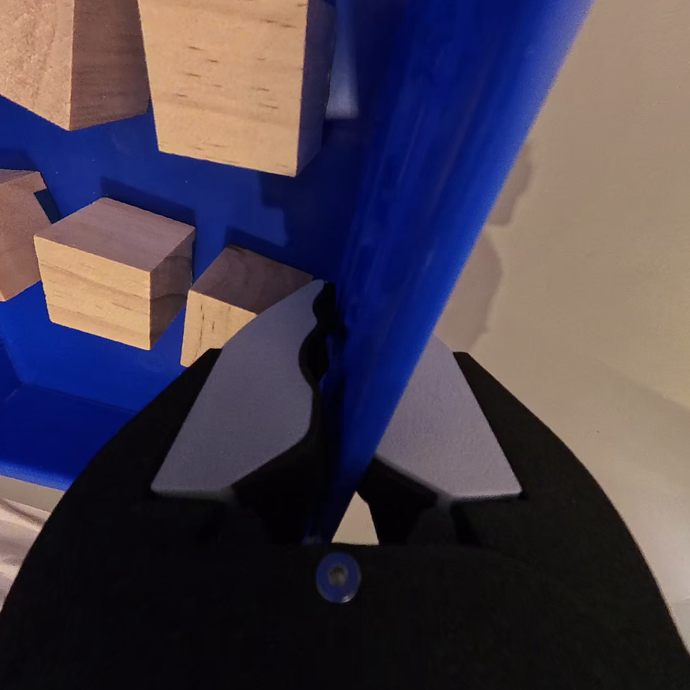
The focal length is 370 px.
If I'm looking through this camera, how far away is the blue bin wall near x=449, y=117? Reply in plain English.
Measured from the camera, the blue bin wall near x=449, y=117 is 5 cm away.
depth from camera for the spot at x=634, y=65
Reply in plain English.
Seen from the camera, the spot at x=634, y=65 lies at a depth of 10 cm.
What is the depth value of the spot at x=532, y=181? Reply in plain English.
In this image, the depth of the spot at x=532, y=181 is roughly 13 cm.
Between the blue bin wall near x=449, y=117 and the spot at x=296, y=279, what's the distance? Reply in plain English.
Taking depth into account, the blue bin wall near x=449, y=117 and the spot at x=296, y=279 are 10 cm apart.
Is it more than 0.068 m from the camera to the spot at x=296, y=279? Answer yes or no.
yes
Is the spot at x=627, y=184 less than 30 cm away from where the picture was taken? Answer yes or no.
yes
